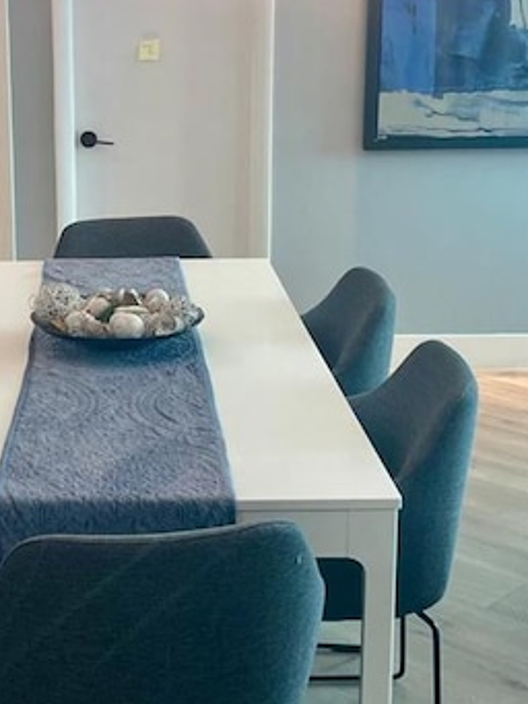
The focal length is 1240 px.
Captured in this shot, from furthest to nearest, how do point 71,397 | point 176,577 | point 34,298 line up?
point 34,298
point 71,397
point 176,577

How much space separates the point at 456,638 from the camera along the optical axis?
306cm

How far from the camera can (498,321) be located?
495 cm

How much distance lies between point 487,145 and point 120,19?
4.77 ft

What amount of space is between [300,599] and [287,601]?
0.03 meters

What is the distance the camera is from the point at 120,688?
5.53 feet

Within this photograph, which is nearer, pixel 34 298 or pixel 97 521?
pixel 97 521

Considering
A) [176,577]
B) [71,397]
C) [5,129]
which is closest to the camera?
[176,577]

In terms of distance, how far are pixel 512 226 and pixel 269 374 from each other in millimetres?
2549

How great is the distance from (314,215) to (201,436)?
2.68m

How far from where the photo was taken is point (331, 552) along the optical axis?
1.96 m

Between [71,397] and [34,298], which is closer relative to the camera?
[71,397]

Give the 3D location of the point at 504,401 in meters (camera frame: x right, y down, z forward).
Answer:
(0.86, 0.17, 4.65)

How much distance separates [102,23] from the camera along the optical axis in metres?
4.50

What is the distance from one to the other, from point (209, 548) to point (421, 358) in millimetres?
975

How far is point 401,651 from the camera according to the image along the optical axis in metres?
2.90

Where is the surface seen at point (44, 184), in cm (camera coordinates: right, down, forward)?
(-82, -63, 455)

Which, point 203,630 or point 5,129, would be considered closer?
point 203,630

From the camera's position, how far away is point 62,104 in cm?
446

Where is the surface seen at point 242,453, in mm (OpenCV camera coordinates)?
(-39, 166, 2089)

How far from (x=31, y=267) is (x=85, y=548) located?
1.94m

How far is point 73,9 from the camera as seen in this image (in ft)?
14.6

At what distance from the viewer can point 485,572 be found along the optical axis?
3.37 meters
